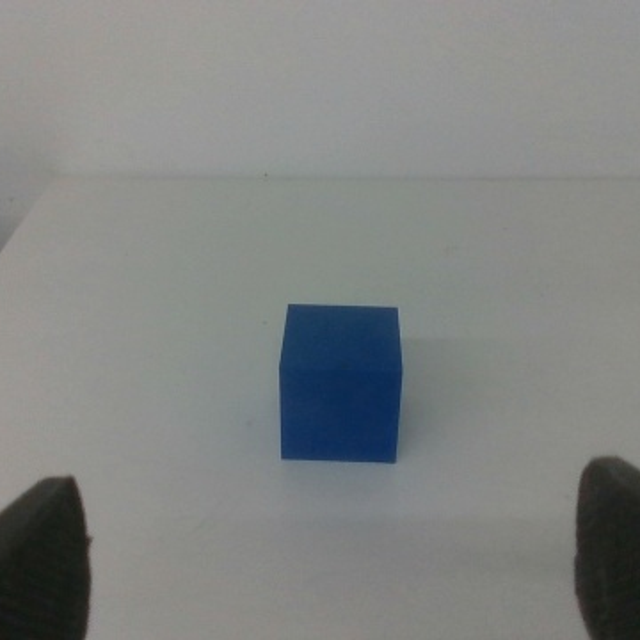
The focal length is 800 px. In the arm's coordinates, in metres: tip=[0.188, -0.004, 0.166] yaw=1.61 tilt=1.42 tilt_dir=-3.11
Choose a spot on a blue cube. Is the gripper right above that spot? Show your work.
Blue cube: pixel (340, 381)
Going straight down, the gripper lands: below the picture
Gap right in the picture ≈ 0.008 m
Gap up in the picture ≈ 0.182 m
Picture right, in the arm's axes = (cos(yaw), sin(yaw)) = (cos(1.61), sin(1.61)) = (-0.039, 0.999)
Picture up, in the arm's axes = (-sin(yaw), cos(yaw)) = (-0.999, -0.039)
Move = gap right × picture right + gap up × picture up = 0.008 × (-0.039, 0.999) + 0.182 × (-0.999, -0.039) = (-0.182, 0.001) m
New position = tip + move = (0.188, -0.004) + (-0.182, 0.001) = (0.006, -0.003) m
Distance to move = √((-0.182)² + 0.001²) = 0.182 m
Lined up (within 0.02 m)? 0.182 ≥ 0.02, so no
